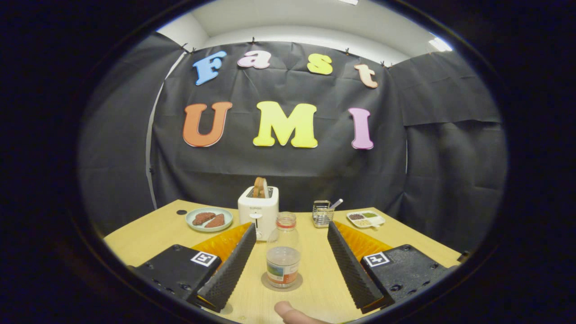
Operator: Compare the depth of the white toaster near column 258, row 209 and the surface at column 324, row 222. Which is farther? Answer in a sentence.
Robot: The surface at column 324, row 222 is further.
Operator: Let me know the depth of the surface at column 315, row 220. Answer in a sentence.
Robot: It's roughly 53.0 centimetres from the lens.
Operator: how about the pale plate near column 209, row 219, is it farther than 100 centimetres from the camera
Robot: nope
